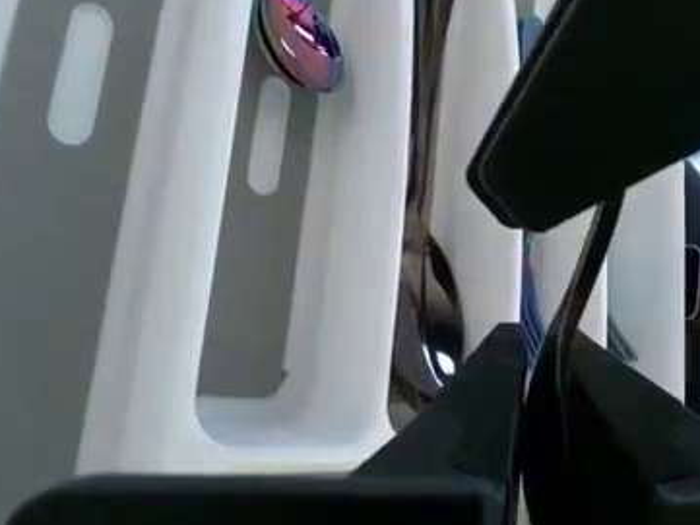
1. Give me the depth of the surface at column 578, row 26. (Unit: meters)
Approximately 0.071m
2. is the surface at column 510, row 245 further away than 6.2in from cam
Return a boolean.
True
